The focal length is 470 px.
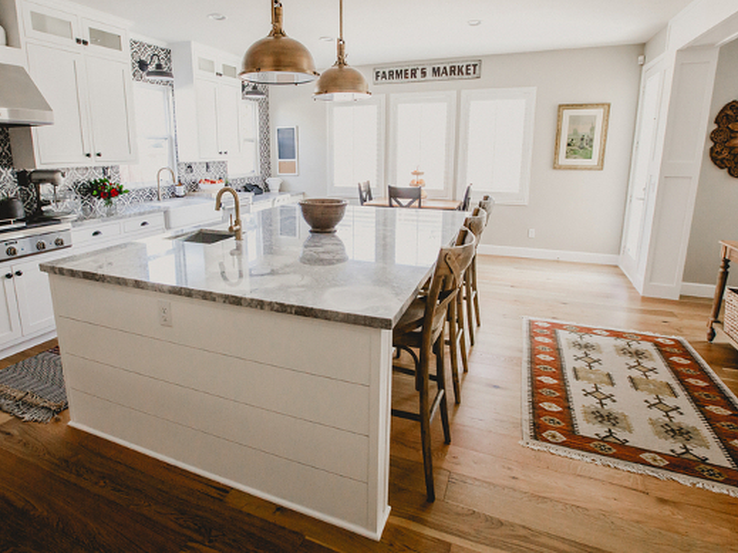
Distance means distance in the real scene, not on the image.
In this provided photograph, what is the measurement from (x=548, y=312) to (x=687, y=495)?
2379 mm

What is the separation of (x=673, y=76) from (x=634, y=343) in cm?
255

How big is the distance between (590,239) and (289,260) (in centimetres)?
528

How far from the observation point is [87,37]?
3823 mm

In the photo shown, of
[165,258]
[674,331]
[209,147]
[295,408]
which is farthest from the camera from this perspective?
[209,147]

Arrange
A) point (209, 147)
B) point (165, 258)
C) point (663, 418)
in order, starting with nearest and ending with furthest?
point (165, 258), point (663, 418), point (209, 147)

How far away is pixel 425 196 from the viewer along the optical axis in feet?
21.2

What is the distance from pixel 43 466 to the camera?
2.08m

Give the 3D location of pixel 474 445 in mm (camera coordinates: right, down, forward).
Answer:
(523, 853, 2410)

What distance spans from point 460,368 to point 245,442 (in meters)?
1.72

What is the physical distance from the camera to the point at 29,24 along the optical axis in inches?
132

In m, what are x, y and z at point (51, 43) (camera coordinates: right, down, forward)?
(-2.51, -1.84, 3.53)

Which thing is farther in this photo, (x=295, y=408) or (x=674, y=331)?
(x=674, y=331)

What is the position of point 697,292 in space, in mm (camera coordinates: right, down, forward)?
(3268, 158, 4969)

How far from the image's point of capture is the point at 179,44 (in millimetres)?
5103

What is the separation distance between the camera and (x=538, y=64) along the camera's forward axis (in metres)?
6.06

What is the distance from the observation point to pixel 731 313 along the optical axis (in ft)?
11.3

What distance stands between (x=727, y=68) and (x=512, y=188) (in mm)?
2453

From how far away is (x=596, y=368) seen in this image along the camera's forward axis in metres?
3.26

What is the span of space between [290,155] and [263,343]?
605 cm

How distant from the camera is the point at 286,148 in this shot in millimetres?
7334

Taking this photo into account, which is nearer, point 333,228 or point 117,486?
point 117,486
